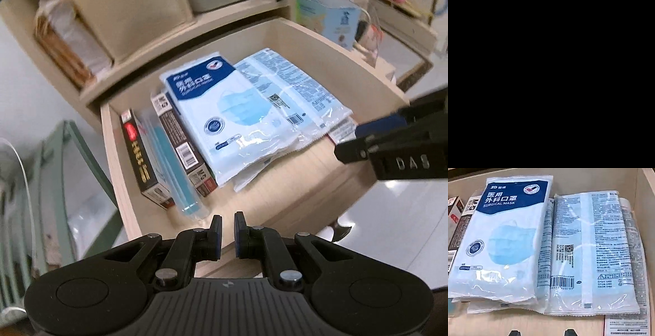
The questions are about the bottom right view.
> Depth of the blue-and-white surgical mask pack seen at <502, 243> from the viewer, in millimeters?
Close to 249 millimeters.
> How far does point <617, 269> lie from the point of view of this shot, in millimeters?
249 millimeters or so.
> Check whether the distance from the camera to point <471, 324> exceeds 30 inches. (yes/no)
no
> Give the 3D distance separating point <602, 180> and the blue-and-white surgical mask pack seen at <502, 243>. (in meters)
0.187 meters or so.
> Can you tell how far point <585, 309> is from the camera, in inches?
The depth is 9.0 inches.
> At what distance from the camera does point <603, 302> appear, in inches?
Close to 9.1 inches.
